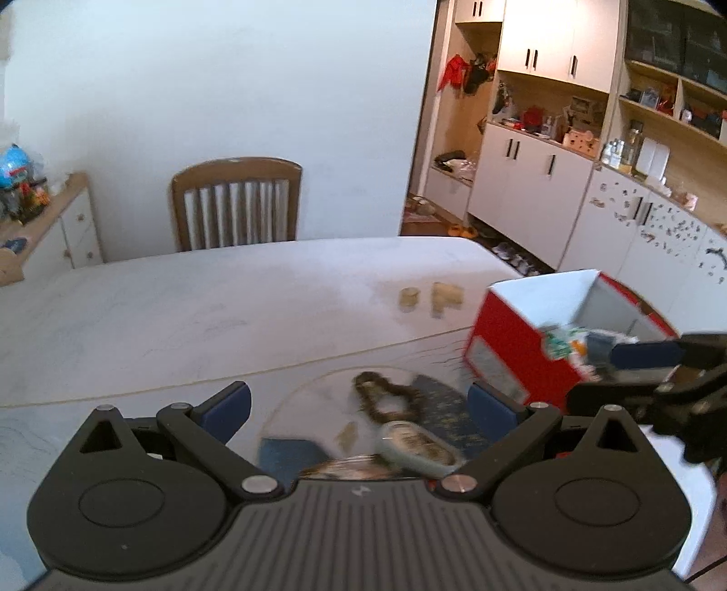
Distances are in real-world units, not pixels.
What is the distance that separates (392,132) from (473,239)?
5.604ft

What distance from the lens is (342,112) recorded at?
1140 mm

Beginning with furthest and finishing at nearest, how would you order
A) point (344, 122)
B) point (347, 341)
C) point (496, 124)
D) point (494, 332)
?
point (496, 124) → point (344, 122) → point (347, 341) → point (494, 332)

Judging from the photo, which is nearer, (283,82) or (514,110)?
(283,82)

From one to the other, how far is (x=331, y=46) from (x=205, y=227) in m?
0.809

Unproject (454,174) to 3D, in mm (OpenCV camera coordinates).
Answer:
(830, -1131, 2779)

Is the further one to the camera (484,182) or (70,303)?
(484,182)

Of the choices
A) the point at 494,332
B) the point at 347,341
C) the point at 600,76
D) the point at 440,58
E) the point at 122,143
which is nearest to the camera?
the point at 494,332

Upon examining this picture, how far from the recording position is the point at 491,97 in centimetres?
220.2

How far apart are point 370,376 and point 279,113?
1061 mm

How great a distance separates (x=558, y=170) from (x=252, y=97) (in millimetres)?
1900

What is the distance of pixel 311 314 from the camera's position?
1.514 feet

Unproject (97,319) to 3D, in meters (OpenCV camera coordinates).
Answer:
(-0.380, 0.025, 0.381)

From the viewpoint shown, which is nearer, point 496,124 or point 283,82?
point 283,82

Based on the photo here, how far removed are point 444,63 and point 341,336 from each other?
3.121 m

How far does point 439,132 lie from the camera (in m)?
2.901

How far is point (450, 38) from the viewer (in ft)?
7.634

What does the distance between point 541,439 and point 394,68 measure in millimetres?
1400

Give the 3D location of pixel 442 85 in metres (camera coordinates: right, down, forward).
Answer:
(0.753, -1.990, 2.592)

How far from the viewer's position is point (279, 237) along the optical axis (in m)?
1.258

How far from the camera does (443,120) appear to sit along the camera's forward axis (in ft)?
9.301

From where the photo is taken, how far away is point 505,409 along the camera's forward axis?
0.345 feet

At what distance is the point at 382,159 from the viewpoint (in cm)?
133.3
